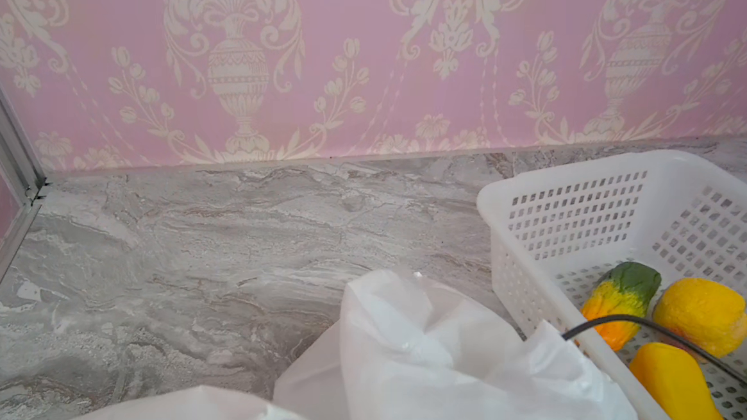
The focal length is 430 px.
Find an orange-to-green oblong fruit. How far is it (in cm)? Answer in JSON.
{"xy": [625, 290], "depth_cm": 41.1}
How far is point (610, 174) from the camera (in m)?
0.453
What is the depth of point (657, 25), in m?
0.584
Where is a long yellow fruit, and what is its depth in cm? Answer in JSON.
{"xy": [663, 367], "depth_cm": 35.2}
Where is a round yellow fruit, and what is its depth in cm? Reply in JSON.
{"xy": [702, 309], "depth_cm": 37.9}
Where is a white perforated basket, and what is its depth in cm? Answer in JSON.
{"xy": [660, 210], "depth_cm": 48.4}
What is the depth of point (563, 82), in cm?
62.8
